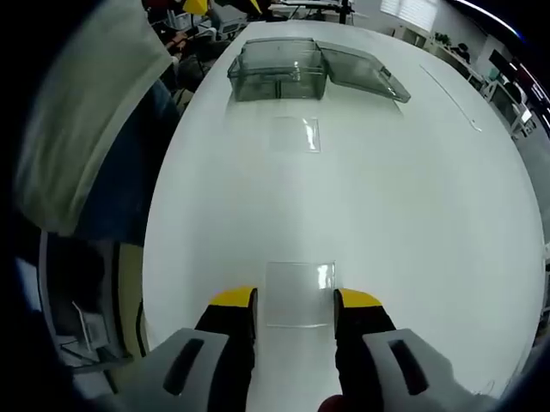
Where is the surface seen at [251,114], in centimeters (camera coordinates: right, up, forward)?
(-4.4, 11.0, 18.8)

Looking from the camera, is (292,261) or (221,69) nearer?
(292,261)

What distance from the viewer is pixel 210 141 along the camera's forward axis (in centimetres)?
17.4

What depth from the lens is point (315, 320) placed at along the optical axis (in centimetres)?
11.3

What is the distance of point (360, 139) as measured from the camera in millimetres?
174

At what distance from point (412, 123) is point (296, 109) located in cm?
16.6

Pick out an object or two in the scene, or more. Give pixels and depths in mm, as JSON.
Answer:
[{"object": "flat divider", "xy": [298, 293], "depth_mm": 121}]

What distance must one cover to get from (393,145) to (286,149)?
12.1 centimetres

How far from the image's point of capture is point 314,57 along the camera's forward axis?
20.9 cm

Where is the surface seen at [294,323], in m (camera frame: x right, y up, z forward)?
(0.004, -0.083, 0.113)

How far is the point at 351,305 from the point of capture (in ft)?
0.258

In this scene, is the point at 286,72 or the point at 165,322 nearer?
the point at 165,322

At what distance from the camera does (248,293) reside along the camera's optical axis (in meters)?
0.096

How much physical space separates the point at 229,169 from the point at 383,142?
0.547ft

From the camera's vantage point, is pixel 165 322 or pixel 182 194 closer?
pixel 165 322

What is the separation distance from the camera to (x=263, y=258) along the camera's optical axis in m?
0.131

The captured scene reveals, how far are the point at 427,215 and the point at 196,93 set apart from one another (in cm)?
35.2

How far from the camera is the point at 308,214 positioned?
14.3 cm
